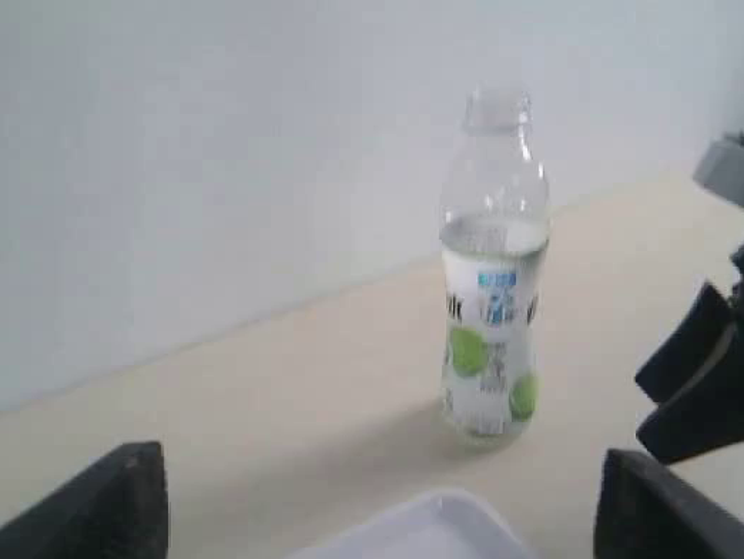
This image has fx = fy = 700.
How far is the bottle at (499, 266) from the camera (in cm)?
39.0
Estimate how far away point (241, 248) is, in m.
0.58
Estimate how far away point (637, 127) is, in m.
0.75
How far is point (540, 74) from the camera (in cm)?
65.4
